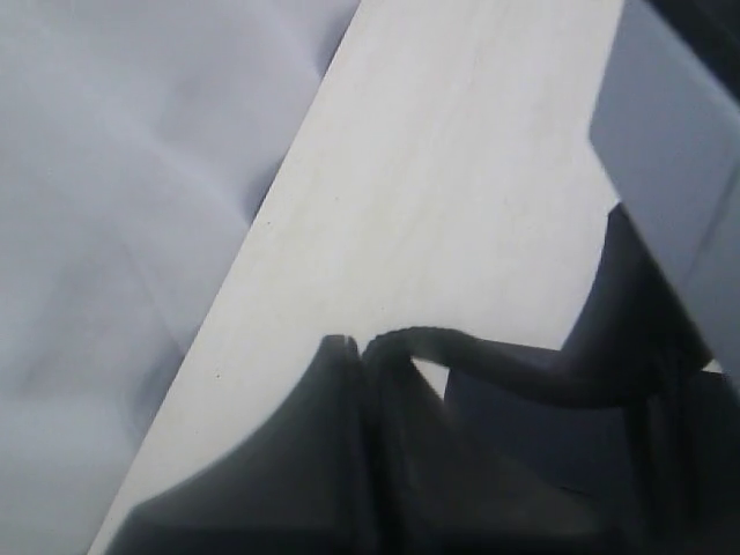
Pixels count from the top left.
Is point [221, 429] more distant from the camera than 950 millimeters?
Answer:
No.
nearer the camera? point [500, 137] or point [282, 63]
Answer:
Point [500, 137].
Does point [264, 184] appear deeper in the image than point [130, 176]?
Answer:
Yes.
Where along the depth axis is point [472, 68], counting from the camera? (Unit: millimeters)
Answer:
Approximately 504 millimeters.
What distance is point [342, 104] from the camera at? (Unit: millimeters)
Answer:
Approximately 568 millimeters.
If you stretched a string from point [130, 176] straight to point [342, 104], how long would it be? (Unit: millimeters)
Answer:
Approximately 223 millimeters.
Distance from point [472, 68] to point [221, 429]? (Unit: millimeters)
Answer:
Approximately 365 millimeters.
